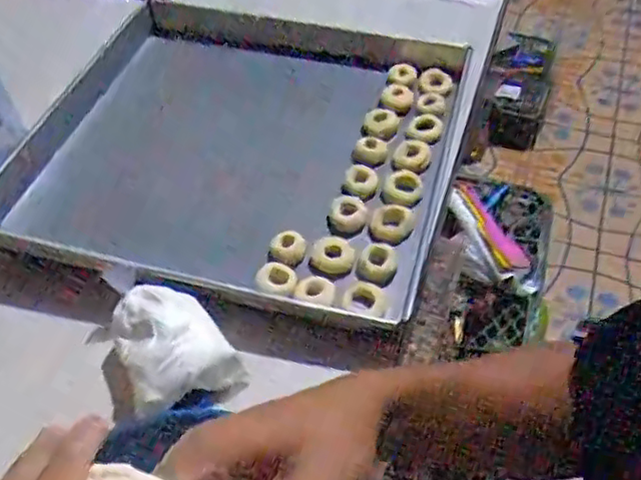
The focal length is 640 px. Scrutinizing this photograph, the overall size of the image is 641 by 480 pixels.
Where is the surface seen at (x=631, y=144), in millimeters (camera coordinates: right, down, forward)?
(1210, -371, 2452)

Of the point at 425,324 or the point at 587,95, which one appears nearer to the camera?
the point at 425,324

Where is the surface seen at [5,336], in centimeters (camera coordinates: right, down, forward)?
(-32.5, 10.0, 68.3)

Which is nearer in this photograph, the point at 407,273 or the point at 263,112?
the point at 407,273

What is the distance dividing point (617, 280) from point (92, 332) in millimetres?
1716

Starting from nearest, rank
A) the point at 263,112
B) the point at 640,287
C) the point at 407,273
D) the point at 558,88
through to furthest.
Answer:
the point at 407,273 → the point at 263,112 → the point at 640,287 → the point at 558,88

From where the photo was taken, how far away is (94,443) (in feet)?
0.917

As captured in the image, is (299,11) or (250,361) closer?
(250,361)

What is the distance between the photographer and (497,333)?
847 mm

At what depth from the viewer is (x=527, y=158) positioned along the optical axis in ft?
7.668

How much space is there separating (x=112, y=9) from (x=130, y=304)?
630mm

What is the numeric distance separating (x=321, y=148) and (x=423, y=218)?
349 millimetres

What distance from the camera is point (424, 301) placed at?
0.834m

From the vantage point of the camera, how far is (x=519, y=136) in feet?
7.287

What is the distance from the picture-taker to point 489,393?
39.5 centimetres

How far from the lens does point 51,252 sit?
671mm

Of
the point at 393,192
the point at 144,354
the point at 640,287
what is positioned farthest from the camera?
the point at 640,287

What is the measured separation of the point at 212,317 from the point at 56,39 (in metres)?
0.711

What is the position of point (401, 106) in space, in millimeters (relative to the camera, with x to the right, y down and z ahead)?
(109, -178, 872)

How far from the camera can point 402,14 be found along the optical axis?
3.719 feet

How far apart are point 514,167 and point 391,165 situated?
1669mm

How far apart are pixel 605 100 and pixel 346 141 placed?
1822 millimetres

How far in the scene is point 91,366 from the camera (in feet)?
2.134
